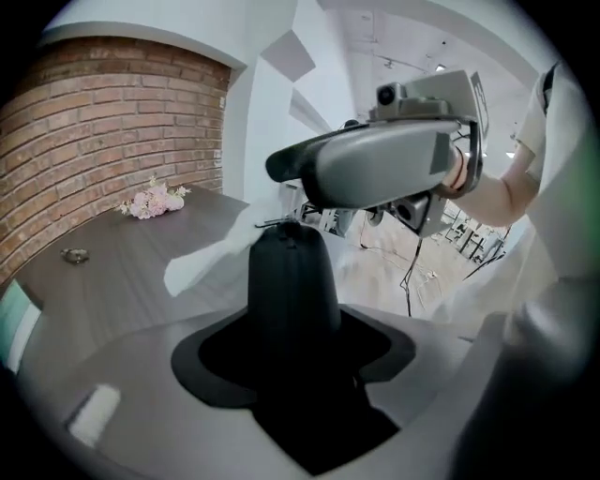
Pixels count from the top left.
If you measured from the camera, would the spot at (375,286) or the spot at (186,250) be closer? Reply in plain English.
The spot at (186,250) is nearer.
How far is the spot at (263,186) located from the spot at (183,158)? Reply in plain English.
Just about 0.543 metres.
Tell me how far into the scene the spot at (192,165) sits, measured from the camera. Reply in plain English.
Estimated at 0.599 metres.
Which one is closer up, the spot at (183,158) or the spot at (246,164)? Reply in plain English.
The spot at (183,158) is closest.
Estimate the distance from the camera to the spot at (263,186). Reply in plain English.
I'd estimate 0.968 metres.
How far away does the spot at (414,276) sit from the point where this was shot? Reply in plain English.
That's 1.597 metres.
